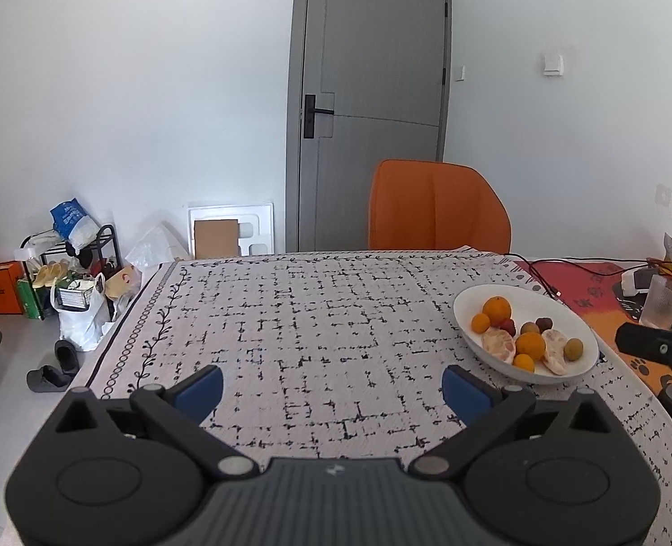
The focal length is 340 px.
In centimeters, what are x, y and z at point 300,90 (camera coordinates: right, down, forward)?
(-17.8, -93.1, 151.5)

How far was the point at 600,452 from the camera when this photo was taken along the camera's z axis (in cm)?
4.9

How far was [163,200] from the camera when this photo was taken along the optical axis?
1.609m

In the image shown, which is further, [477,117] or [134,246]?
[134,246]

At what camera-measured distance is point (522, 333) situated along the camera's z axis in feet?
1.242

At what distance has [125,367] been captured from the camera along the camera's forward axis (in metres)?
0.302

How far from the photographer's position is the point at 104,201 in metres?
1.526

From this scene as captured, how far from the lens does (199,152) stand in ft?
5.100

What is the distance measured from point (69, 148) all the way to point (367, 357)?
6.525 ft

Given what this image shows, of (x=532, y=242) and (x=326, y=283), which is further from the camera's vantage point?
(x=532, y=242)

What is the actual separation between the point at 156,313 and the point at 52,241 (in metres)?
1.707

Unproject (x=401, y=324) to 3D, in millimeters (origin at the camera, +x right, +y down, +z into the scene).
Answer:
(82, 64, 412)

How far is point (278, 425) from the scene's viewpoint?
0.265m

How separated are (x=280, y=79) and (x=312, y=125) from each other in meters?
0.302

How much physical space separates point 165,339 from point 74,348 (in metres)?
1.477

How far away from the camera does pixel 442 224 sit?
3.072ft

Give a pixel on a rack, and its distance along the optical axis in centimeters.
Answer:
(117, 247), 164.0 centimeters

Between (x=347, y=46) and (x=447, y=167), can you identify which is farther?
(x=347, y=46)
